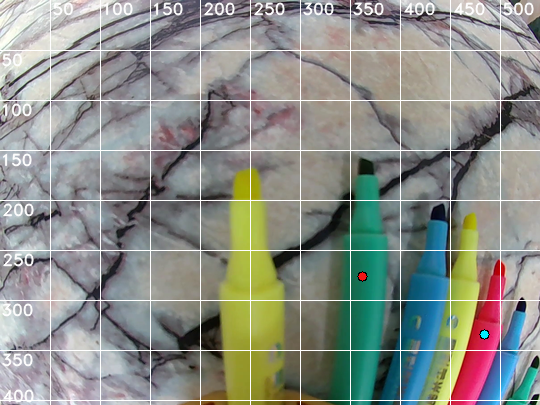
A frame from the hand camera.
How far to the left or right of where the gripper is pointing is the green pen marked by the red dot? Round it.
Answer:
1 in right
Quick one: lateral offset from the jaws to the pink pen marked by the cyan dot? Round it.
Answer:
3 in right
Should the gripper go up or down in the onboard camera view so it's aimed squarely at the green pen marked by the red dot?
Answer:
up
